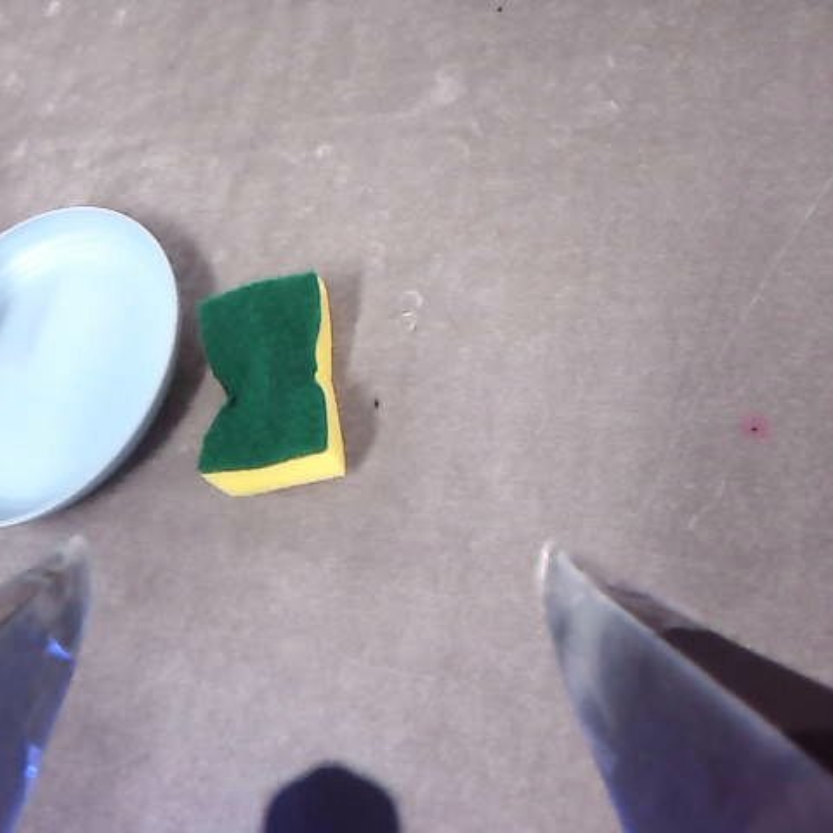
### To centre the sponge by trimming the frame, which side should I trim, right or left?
Right.

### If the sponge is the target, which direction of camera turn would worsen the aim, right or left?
Right.

